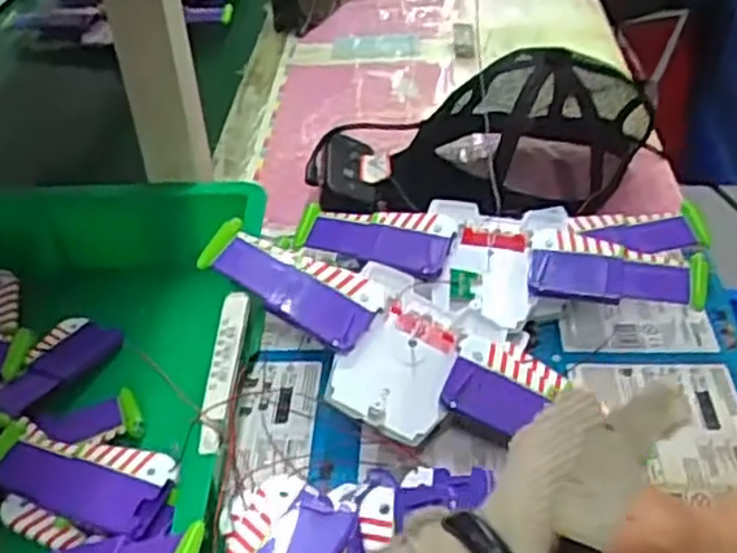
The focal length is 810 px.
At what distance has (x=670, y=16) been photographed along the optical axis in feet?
5.006

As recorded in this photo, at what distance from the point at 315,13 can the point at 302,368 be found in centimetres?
58.3

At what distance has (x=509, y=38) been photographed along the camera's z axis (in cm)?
97.4

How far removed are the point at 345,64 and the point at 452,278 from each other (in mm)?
459

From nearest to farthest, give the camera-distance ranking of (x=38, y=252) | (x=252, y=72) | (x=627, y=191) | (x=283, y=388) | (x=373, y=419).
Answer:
(x=373, y=419) → (x=283, y=388) → (x=38, y=252) → (x=627, y=191) → (x=252, y=72)

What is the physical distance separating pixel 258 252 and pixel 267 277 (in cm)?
1.9

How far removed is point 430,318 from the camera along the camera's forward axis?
1.802ft

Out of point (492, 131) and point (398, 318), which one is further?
point (492, 131)

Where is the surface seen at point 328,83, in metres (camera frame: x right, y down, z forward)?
(-0.044, -0.216, 0.909)

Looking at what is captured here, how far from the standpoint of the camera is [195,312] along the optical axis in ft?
2.121

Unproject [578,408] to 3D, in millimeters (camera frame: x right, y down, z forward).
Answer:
(43, 27, 166)

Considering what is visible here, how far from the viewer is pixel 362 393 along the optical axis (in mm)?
503

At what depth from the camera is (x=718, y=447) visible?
1.697 ft

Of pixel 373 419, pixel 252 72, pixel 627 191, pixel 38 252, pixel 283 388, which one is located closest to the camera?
pixel 373 419

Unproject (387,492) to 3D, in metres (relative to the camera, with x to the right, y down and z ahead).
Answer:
(0.010, 0.116, 0.438)

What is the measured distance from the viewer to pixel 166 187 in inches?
23.80

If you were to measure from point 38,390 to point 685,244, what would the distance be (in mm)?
475

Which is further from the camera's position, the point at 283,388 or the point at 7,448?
the point at 283,388

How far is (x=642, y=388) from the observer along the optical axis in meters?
0.557

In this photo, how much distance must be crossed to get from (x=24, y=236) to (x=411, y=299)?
0.313 metres

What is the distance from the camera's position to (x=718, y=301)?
617mm

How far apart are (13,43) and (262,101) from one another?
39.1 centimetres

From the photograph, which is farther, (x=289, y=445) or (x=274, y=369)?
(x=274, y=369)
